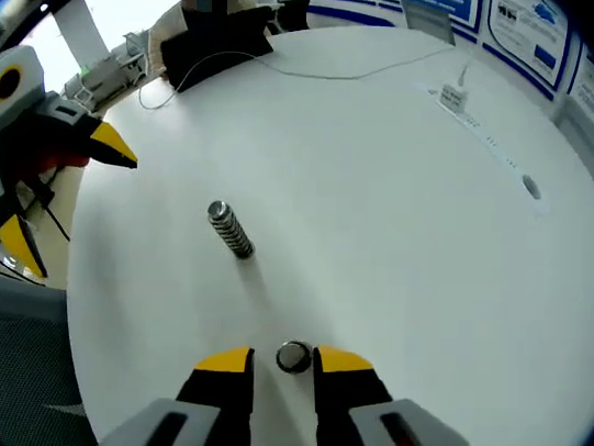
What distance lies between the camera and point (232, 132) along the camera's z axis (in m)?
0.253

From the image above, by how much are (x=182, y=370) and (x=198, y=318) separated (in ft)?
0.143

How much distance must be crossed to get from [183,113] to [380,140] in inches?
11.18

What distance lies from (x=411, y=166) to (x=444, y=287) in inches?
4.72

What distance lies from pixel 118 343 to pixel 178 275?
91 millimetres

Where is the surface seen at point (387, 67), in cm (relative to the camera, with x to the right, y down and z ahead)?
(16.9, -29.1, 33.6)

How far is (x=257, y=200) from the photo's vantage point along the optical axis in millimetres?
197

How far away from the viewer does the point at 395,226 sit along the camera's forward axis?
174mm

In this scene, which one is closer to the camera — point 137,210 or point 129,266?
point 129,266

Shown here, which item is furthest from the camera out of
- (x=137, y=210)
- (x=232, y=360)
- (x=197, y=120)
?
(x=197, y=120)

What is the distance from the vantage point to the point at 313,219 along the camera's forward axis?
0.183 meters

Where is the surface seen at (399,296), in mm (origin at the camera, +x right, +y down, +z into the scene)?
(73, 50, 147)

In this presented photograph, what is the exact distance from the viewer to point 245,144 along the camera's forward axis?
23.8cm

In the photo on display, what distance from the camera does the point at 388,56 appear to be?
0.374 m

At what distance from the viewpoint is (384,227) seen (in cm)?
17.4

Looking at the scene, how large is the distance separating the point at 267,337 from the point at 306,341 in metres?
0.026

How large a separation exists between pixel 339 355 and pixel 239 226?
0.098 meters

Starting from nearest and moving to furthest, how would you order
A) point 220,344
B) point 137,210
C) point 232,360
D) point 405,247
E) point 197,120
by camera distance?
point 232,360 → point 220,344 → point 405,247 → point 137,210 → point 197,120

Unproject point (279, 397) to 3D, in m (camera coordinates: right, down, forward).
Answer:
(-0.010, 0.111, 0.118)

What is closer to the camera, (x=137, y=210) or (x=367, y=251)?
(x=367, y=251)

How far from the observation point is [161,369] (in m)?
0.127

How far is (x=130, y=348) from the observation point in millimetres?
134
